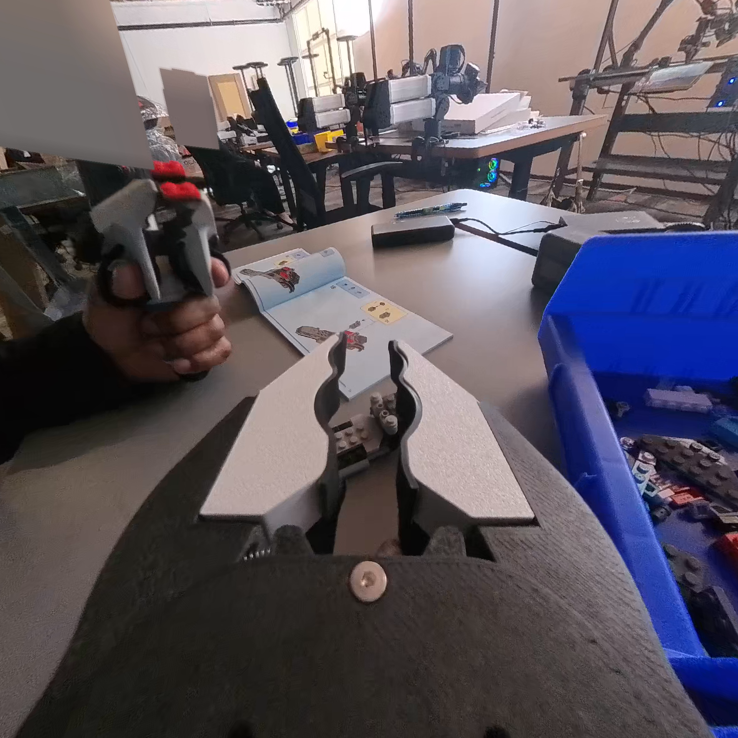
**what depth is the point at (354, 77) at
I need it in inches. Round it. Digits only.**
59

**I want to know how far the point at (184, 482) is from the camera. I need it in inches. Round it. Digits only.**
3

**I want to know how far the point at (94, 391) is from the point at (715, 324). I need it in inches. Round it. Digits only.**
19

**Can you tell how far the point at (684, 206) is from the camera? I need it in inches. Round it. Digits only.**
104

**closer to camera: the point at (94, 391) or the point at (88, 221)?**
point at (88, 221)

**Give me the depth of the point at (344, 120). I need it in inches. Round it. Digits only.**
61

